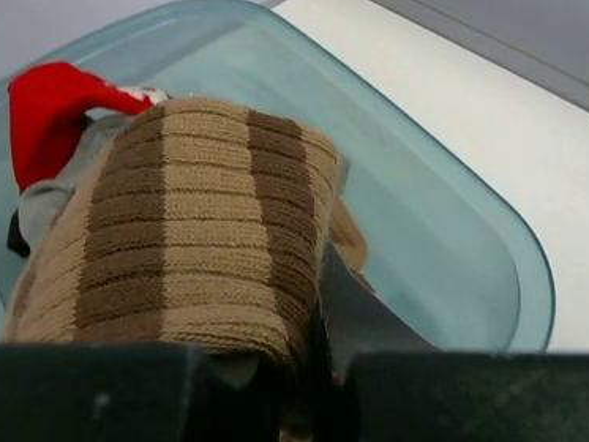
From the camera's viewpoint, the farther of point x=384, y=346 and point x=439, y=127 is point x=439, y=127.
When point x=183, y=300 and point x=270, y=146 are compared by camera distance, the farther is point x=270, y=146.
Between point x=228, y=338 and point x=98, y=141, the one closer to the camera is point x=228, y=338.
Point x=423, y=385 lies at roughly 3.4 centimetres from the camera.
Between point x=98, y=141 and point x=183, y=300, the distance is 33.9 centimetres.
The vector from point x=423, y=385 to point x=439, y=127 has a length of 47.2 centimetres.
